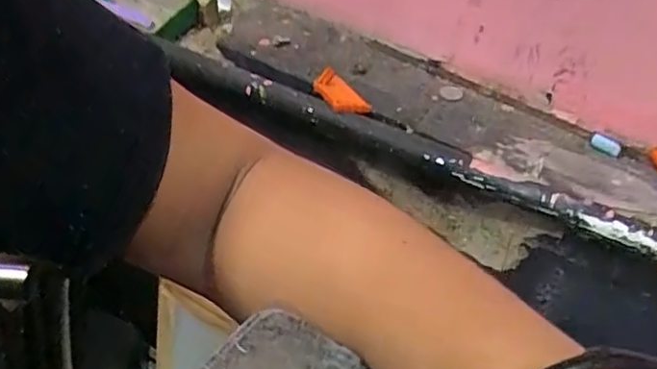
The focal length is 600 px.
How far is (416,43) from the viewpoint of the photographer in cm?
73.8

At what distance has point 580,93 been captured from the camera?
1.839 feet

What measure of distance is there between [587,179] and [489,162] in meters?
0.09

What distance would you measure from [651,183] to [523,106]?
0.437 feet

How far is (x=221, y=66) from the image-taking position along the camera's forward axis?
0.64 metres

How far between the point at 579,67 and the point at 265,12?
394 mm

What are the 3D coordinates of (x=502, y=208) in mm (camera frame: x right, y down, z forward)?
(147, 20, 508)

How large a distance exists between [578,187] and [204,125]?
0.31 meters

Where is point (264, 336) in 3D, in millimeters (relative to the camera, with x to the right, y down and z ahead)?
(-24, 56, 222)

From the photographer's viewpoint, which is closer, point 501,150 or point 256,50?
point 501,150

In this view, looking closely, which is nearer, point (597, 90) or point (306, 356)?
point (306, 356)

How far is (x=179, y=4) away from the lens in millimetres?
784

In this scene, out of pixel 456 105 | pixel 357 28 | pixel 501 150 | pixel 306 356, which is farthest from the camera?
pixel 357 28

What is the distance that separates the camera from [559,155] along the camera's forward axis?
52.7 cm

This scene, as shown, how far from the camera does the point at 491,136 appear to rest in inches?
21.11

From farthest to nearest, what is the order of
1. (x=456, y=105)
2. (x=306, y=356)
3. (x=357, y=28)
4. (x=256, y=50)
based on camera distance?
(x=357, y=28)
(x=256, y=50)
(x=456, y=105)
(x=306, y=356)

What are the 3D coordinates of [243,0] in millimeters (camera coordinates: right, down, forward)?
(-110, -239, 783)

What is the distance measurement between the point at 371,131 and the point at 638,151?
0.756 feet

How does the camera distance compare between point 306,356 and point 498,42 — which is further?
point 498,42

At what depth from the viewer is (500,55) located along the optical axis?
633 mm

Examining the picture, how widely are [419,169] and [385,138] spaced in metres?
0.04

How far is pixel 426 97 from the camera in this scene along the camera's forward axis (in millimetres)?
594

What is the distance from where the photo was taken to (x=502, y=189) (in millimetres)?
487
